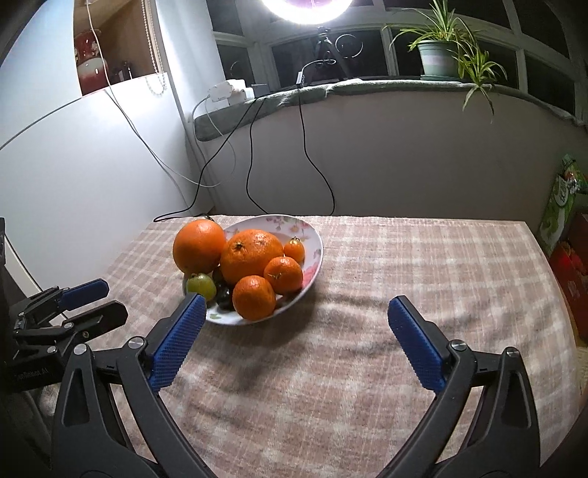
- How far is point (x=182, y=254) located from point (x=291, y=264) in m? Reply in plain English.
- It's about 0.126 m.
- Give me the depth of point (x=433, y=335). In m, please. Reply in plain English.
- Depth: 0.072 m.
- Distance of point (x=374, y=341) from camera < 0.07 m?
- No
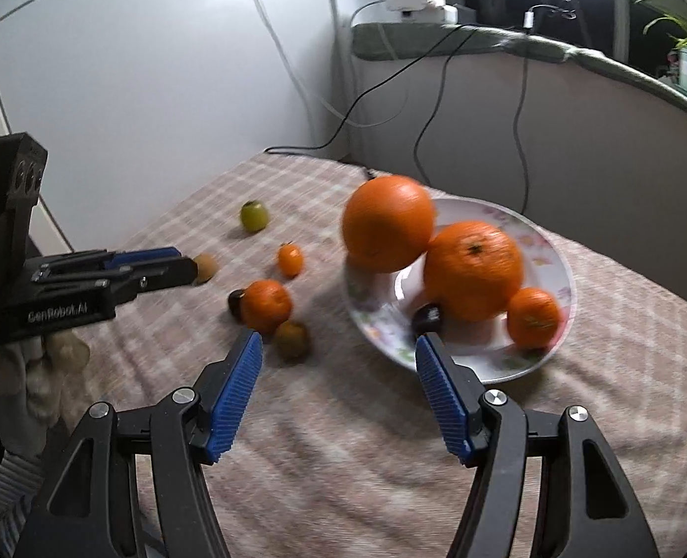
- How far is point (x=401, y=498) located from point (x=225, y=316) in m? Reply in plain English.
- It's about 0.193 m.
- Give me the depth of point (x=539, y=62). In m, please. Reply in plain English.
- Depth: 0.322 m.
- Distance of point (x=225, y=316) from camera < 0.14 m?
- No
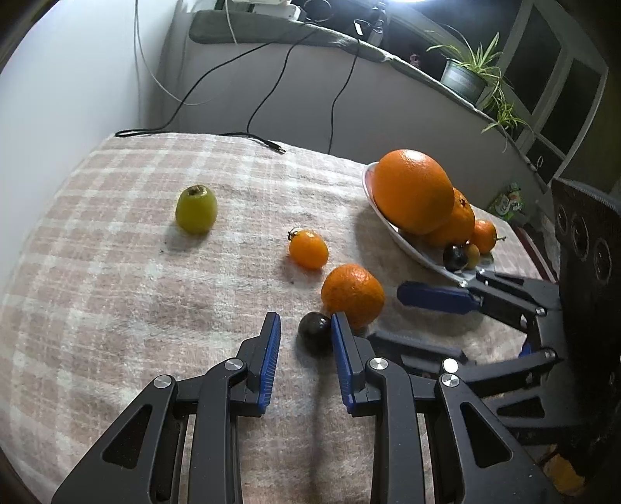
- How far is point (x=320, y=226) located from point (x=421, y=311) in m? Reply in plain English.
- It's about 0.113 m.
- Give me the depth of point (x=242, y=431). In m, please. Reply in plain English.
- Depth: 0.091 m.
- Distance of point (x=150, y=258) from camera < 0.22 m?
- Yes
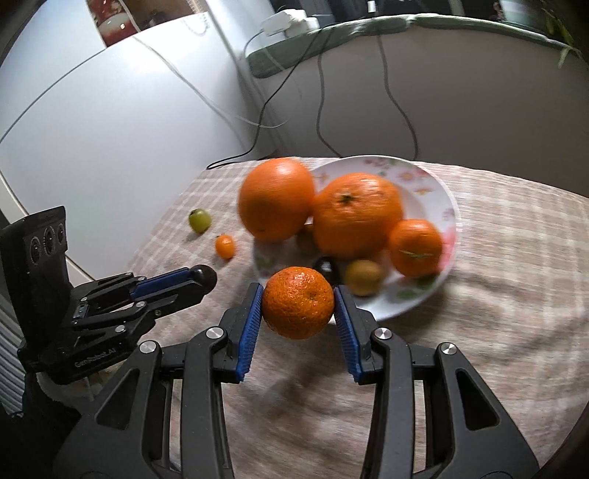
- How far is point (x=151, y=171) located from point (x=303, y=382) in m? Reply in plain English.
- It's about 0.472 m.
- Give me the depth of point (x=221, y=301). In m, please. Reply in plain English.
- Depth: 0.216 m.
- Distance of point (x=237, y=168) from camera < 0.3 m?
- No
